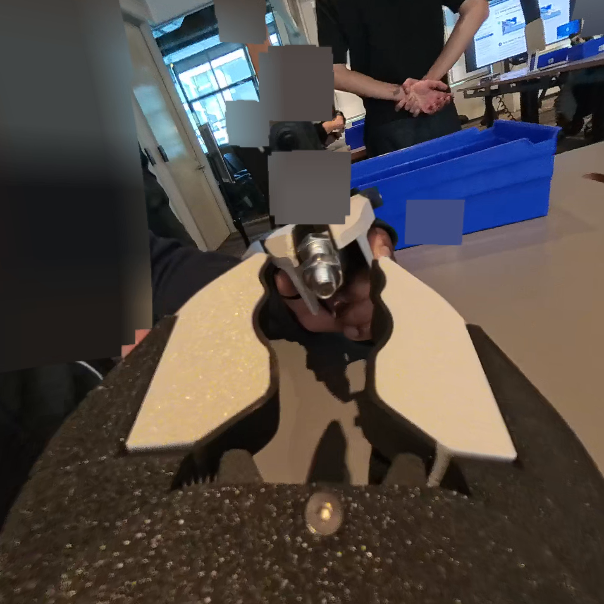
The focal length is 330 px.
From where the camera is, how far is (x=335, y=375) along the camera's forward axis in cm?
28.4

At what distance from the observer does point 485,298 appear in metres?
0.301

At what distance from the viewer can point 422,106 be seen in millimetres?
1075

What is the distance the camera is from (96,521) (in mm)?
56

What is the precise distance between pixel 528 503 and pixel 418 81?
1.323m

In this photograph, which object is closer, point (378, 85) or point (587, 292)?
point (587, 292)

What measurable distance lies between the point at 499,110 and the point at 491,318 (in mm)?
5542

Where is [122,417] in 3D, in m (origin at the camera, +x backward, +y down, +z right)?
(-0.070, 0.023, -0.035)

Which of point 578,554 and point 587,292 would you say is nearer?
point 578,554

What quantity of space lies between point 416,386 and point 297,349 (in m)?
0.262

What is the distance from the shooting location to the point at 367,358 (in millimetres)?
289

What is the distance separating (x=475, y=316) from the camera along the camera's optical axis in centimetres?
28.5

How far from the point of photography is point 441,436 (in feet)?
0.216

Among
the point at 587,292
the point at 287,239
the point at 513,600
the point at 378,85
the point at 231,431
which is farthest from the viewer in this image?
the point at 378,85

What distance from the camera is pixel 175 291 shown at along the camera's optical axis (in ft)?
1.324

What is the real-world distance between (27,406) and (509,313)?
0.405 m

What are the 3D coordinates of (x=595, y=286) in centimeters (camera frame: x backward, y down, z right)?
(-26.4, -1.3, 24.6)

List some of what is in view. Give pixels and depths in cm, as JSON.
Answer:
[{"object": "desk", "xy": [568, 269], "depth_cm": 29.6}, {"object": "blue bin", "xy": [483, 179], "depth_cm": 37.7}, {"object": "nut", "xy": [313, 252], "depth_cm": 15.3}]
